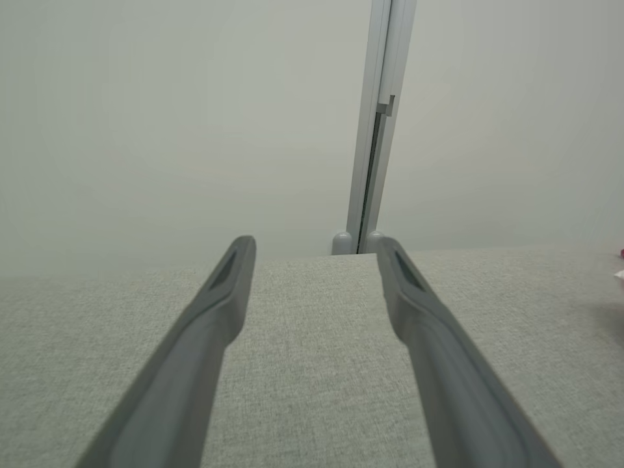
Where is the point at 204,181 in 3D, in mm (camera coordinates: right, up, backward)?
(-187, 93, -563)

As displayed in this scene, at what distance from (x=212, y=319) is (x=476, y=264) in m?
0.316

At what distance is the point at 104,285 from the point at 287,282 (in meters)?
0.160

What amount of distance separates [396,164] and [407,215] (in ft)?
0.385

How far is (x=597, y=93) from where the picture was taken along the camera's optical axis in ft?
1.925

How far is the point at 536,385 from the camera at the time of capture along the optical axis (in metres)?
0.189

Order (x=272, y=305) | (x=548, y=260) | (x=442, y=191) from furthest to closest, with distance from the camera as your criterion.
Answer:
1. (x=442, y=191)
2. (x=548, y=260)
3. (x=272, y=305)

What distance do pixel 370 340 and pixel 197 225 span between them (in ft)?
1.523

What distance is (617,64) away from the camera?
1.846ft

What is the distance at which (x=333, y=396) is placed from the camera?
7.21 inches

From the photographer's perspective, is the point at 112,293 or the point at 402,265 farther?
the point at 112,293

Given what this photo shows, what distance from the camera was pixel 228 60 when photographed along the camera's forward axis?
479 mm

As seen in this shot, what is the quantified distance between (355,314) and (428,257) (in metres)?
0.136

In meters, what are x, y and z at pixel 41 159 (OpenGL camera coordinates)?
(-0.431, 0.119, -0.510)

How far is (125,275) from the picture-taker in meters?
0.303

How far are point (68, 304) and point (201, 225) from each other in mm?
351

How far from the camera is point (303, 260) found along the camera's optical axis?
1.090 feet

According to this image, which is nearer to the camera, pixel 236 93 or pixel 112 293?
pixel 112 293

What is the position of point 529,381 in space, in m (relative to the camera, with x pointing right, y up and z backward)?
(0.135, -0.092, -0.192)

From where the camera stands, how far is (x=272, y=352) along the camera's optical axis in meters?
0.212

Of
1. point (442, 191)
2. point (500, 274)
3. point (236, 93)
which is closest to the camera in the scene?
point (500, 274)

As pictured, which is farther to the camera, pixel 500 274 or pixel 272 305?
pixel 500 274

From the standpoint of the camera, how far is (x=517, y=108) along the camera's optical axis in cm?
57.9
